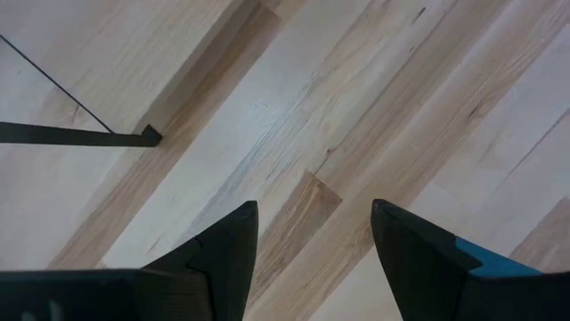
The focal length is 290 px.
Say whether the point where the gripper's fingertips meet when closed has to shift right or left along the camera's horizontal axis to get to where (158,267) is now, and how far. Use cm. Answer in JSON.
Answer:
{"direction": "left", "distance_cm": 3.7}

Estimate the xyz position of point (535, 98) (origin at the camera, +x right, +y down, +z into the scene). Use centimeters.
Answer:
(19.7, -5.2, 22.7)

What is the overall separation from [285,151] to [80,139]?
5.59 inches

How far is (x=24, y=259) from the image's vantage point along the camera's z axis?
26.8 cm

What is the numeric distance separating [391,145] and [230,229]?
0.19m

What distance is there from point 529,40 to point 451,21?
6.1 cm

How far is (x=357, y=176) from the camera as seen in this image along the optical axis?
24.0cm

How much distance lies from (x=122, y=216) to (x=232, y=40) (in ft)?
0.60

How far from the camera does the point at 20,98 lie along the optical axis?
0.858 feet

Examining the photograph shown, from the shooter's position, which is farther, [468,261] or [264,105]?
[264,105]

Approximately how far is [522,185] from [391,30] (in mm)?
163

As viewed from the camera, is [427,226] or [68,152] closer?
[427,226]

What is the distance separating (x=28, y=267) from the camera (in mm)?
268

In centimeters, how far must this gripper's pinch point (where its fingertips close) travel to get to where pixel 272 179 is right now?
13.9

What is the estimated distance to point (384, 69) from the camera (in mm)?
236

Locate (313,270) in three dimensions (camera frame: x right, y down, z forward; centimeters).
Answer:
(2.1, 9.1, 24.5)

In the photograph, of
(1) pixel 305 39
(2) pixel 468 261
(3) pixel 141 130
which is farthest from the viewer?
(1) pixel 305 39

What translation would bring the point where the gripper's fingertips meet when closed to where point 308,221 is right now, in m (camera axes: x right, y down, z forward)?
(0.007, 0.030, 0.135)

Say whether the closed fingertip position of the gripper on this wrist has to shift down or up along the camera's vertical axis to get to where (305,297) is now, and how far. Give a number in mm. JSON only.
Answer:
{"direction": "down", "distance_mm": 95}

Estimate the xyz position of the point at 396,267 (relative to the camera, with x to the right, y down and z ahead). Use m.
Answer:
(0.033, 0.031, 0.086)

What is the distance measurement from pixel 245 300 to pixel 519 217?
24.5 centimetres

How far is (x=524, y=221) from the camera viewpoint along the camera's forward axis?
23.0cm

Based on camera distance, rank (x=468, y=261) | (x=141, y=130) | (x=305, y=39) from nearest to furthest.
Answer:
(x=468, y=261) < (x=141, y=130) < (x=305, y=39)

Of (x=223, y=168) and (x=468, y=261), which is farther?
(x=223, y=168)

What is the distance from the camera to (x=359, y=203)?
240 millimetres

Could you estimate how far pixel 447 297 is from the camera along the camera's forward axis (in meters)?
0.06

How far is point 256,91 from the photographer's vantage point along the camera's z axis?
0.24 m
